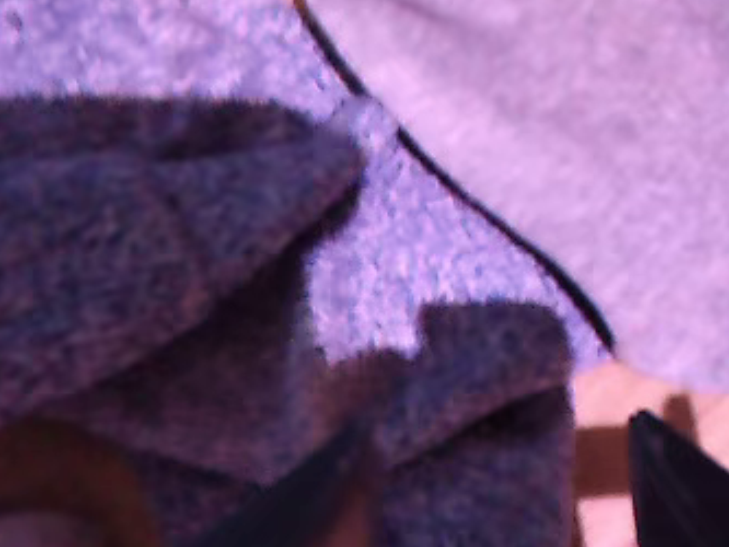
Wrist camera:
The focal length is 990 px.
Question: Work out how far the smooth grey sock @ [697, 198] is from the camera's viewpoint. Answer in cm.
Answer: It's about 21.5 cm away.

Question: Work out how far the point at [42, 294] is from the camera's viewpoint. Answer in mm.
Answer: Roughly 172 mm.

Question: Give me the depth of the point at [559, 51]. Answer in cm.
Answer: Approximately 21.4 cm.

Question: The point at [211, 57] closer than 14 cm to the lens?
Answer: No

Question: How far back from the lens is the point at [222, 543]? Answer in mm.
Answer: Close to 100 mm.

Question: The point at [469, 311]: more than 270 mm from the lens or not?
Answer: No

